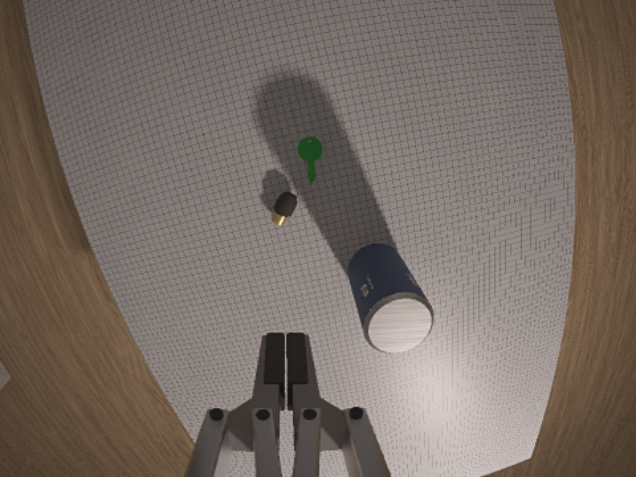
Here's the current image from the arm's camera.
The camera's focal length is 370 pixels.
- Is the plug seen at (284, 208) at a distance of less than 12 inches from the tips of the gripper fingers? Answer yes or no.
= Yes
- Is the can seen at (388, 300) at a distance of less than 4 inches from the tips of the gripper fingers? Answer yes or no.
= No
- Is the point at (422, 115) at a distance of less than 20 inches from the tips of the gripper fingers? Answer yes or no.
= Yes
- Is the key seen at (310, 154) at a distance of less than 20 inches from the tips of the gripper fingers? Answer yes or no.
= Yes
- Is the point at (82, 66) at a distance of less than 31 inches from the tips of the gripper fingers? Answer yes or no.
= Yes
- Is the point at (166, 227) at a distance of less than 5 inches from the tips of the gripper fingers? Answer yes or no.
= No
